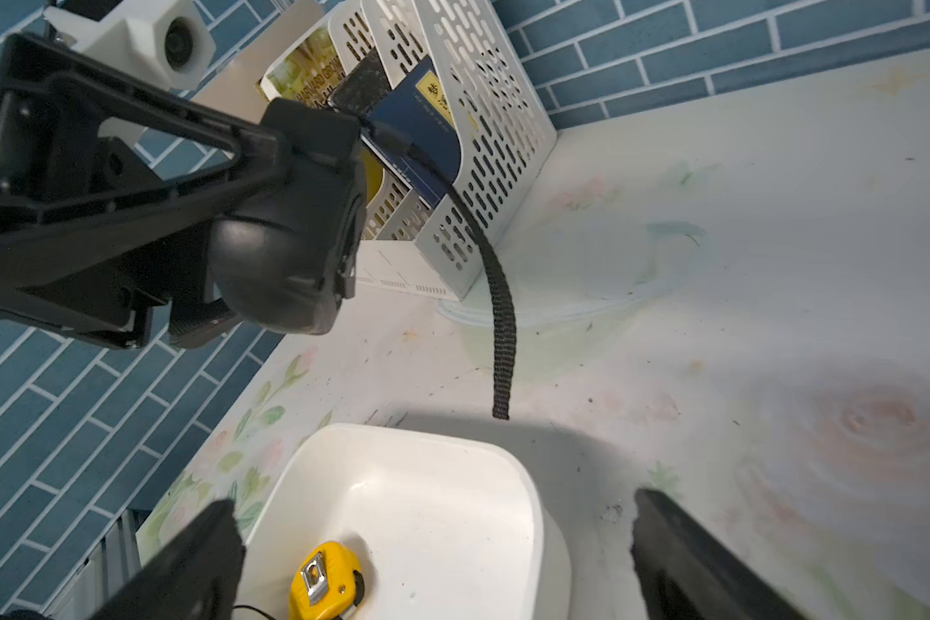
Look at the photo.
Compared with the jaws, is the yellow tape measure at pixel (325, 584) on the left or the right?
left
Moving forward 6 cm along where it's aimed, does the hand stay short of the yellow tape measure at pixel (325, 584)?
yes
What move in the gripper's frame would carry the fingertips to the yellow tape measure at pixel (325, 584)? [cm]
left 7.8, down 26.4 and forward 13.2
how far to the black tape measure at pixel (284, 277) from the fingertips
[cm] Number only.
7.8
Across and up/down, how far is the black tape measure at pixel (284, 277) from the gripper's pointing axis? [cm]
left 4.6 and up 2.2
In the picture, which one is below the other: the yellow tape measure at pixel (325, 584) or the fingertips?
the yellow tape measure at pixel (325, 584)
